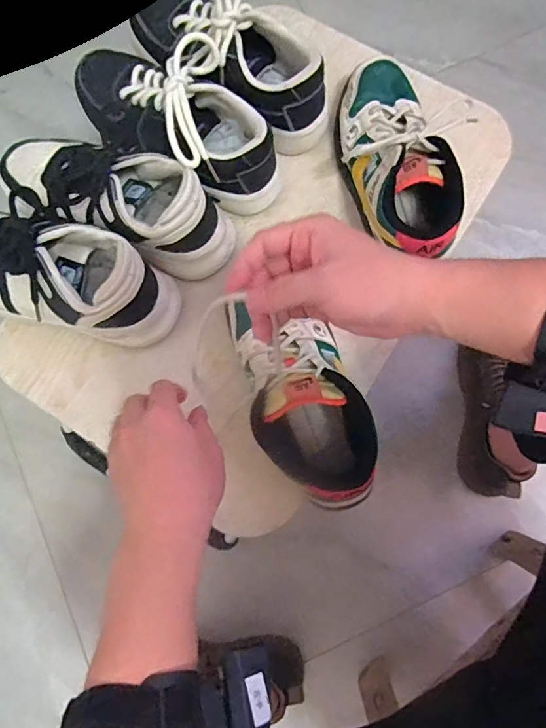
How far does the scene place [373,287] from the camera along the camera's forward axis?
0.979ft

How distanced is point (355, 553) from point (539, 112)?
897 mm

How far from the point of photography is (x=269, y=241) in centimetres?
33.2

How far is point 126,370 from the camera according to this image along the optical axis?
1.754 feet

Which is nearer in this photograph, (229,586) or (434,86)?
(434,86)

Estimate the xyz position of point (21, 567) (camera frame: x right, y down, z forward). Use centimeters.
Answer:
(-39.6, 31.9, 74.4)

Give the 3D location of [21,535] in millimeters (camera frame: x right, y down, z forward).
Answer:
(-399, 272, 753)

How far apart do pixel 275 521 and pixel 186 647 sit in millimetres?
242

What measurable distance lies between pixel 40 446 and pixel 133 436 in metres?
0.565

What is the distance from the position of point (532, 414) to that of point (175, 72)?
0.464 m

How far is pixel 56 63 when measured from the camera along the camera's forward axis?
0.930 metres

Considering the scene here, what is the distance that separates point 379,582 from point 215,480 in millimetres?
529

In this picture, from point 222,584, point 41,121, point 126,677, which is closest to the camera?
point 126,677

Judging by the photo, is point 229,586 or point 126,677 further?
point 229,586

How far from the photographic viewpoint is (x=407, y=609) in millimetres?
734

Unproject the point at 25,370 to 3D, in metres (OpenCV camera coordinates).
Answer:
(-0.277, 0.007, 0.529)

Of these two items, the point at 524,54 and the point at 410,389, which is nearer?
the point at 410,389

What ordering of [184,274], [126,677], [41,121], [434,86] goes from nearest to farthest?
[126,677] → [184,274] → [434,86] → [41,121]

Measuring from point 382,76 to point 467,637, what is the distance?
78.1 cm

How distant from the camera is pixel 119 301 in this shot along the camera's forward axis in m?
0.467

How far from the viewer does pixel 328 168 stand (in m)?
0.594

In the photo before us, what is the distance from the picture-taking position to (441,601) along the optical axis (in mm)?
734

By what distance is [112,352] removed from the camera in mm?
537
